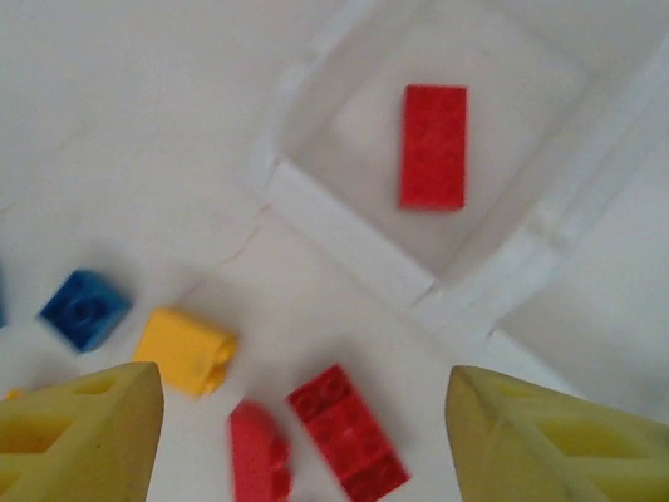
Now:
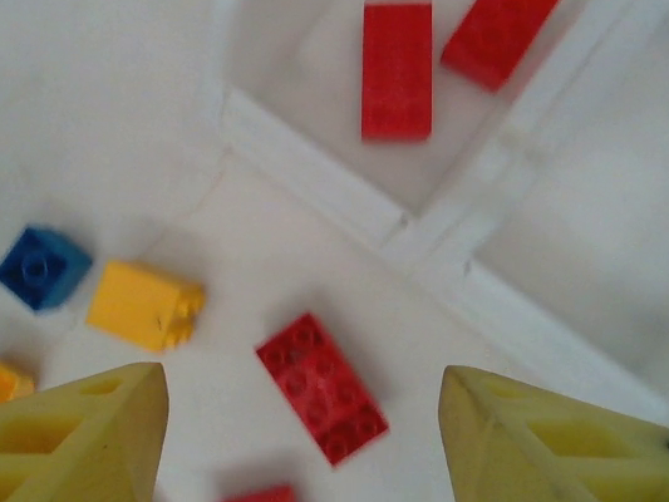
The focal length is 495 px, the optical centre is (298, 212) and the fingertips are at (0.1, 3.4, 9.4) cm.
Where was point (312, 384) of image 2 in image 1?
[339, 432]
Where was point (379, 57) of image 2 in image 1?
[419, 134]
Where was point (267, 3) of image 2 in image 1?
[322, 86]
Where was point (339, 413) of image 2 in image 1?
[364, 462]
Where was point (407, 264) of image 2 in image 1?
[433, 325]
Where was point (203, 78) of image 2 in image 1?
[257, 147]
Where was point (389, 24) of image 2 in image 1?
[429, 106]
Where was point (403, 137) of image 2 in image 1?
[437, 208]
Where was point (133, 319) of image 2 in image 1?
[176, 366]
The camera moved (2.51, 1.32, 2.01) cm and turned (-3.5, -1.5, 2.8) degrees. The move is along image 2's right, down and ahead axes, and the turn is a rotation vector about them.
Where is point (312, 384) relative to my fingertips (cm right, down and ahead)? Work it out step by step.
Match in image 1: (339, 432)
Lens distortion: small
Corrected for the turn = (339, 432) rotated by (3.5, 1.5, -2.8) degrees = (361, 395)
Disparity in x = 361 - 312 = 49 px
Pixels from centre = 361 - 298 = 63 px
Depth = (focal length * move right - pixels from centre * move ahead) / disparity = (495 * 2.51 - 63 * 2.01) / 49 = (1242.45 - 126.63) / 49 = 1115.82 / 49 = 22.8 cm
Right of the camera = (x - centre x) * depth / focal length = (312 - 298) * 22.8 / 495 = 0.6 cm
Down from the camera = (y - centre y) * depth / focal length = (384 - 212) * 22.8 / 495 = 7.9 cm
From the fingertips = (right, down, depth) - fingertips = (0.6, 7.9, 22.8) - (0.1, 3.4, 9.4) = (0.5, 4.5, 13.4) cm
Between the fingers? no
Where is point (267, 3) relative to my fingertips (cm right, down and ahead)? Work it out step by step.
Match in image 1: (322, 86)
Lens distortion: small
Corrected for the turn = (322, 86) rotated by (3.5, 1.5, -2.8) degrees = (328, 52)
Disparity in x = 328 - 267 = 61 px
Pixels from centre = 328 - 298 = 30 px
Depth = (focal length * move right - pixels from centre * move ahead) / disparity = (495 * 2.51 - 30 * 2.01) / 61 = (1242.45 - 60.3) / 61 = 1182.15 / 61 = 19.4 cm
Right of the camera = (x - centre x) * depth / focal length = (267 - 298) * 19.4 / 495 = -1.2 cm
Down from the camera = (y - centre y) * depth / focal length = (3 - 212) * 19.4 / 495 = -8.2 cm
From the fingertips = (right, down, depth) - fingertips = (-1.2, -8.2, 19.4) - (0.1, 3.4, 9.4) = (-1.3, -11.6, 10.0) cm
Between the fingers? no
